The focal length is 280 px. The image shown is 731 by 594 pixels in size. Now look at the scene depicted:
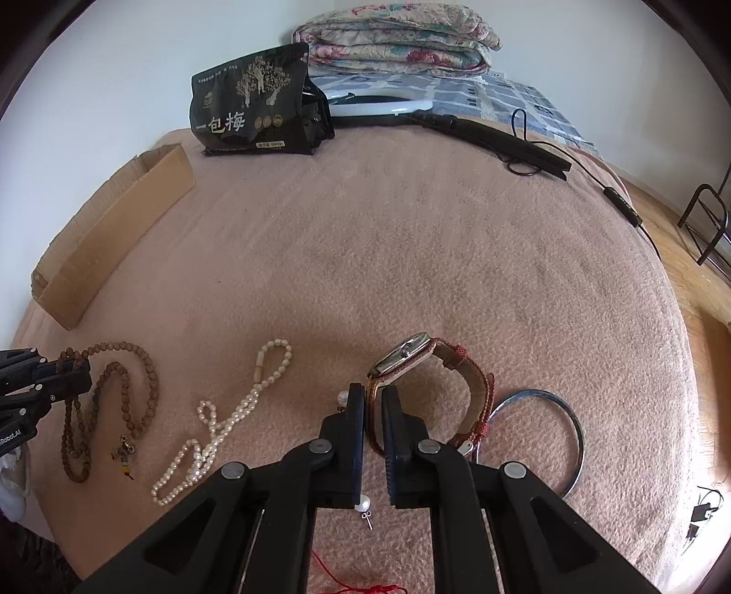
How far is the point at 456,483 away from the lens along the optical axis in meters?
0.06

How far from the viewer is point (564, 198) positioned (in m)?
0.24

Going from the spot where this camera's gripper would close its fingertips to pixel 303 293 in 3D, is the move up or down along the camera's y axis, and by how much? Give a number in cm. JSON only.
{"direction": "up", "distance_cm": 5.2}

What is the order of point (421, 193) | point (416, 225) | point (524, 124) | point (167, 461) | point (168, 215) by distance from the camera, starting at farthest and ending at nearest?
point (524, 124)
point (168, 215)
point (421, 193)
point (416, 225)
point (167, 461)

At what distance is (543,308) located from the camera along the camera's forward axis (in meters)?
0.16

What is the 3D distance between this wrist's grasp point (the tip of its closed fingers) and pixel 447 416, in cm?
4.3

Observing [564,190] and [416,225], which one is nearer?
[416,225]

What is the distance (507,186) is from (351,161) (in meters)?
0.17

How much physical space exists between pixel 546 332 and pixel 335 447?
14.8cm

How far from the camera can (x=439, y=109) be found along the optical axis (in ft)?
1.41

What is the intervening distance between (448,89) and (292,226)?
0.73 metres

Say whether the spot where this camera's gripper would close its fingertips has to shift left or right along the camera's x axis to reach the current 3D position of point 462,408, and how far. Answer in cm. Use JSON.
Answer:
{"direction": "right", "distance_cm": 4.8}

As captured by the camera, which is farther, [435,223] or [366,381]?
[435,223]

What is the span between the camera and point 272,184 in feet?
0.87

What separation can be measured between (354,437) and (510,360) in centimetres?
10.7

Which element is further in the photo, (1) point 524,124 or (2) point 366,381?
(1) point 524,124

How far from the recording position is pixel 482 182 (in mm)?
247

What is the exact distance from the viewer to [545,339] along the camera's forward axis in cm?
15.1

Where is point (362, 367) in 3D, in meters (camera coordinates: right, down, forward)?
(-0.003, 0.027, 0.151)

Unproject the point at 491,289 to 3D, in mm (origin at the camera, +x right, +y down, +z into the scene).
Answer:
(83, -18, 173)

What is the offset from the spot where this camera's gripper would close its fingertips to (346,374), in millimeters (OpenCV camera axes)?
(-12, -6, 20)

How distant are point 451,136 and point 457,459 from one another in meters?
0.39

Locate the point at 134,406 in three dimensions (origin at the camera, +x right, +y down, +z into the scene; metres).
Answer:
(-0.164, 0.063, 0.140)

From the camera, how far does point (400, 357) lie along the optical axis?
5.15 inches

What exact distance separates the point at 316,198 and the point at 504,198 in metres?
0.18

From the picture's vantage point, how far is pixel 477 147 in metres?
0.30

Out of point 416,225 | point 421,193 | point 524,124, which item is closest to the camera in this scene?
point 416,225
